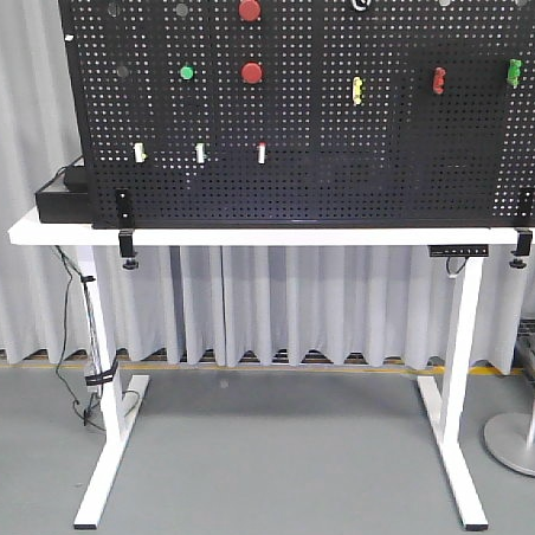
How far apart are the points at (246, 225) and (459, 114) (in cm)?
50.2
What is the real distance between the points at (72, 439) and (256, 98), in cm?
135.0
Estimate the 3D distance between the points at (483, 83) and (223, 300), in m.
1.202
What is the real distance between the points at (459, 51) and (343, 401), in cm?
129.8
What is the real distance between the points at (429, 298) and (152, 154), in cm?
121.2
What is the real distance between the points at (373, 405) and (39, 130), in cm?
148.9
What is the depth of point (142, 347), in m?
2.200
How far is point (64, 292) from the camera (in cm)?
220.1
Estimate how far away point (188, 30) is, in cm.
110.0
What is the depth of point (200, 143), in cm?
118.0
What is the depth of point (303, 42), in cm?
111.4
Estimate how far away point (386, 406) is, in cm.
206.4
